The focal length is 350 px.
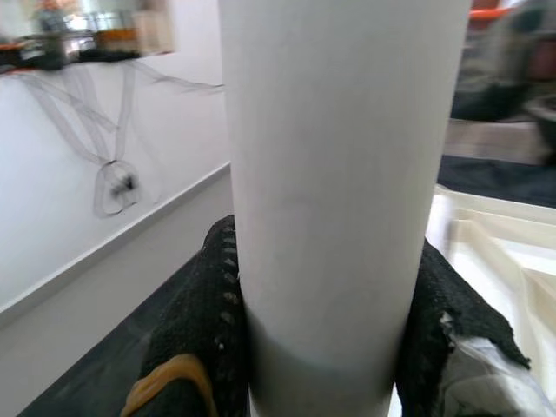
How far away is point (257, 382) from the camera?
0.068 meters

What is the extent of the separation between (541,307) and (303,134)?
1.207ft

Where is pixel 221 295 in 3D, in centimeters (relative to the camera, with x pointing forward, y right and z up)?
(6.1, -1.1, -1.6)

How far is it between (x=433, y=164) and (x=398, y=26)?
0.072 feet

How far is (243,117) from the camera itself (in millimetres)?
55

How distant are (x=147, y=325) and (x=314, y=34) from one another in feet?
1.163

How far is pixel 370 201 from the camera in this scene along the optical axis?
0.173 ft

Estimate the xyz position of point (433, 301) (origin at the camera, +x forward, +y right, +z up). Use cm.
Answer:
(6.2, 2.6, -1.7)

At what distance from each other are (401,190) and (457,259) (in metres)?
0.370

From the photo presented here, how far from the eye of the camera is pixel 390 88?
0.051 m

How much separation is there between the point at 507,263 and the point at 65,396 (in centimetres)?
43.7

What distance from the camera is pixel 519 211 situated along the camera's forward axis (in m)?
0.426

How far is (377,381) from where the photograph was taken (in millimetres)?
66

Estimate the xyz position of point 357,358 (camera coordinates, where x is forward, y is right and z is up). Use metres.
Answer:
(0.061, 0.013, -0.026)

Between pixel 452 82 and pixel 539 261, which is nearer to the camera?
pixel 452 82

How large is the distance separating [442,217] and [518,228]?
0.089 meters

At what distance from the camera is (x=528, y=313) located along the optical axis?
1.033ft

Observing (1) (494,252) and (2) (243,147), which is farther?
(1) (494,252)

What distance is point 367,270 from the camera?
55mm

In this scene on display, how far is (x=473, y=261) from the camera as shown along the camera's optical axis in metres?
0.380

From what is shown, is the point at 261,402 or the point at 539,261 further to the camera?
the point at 539,261
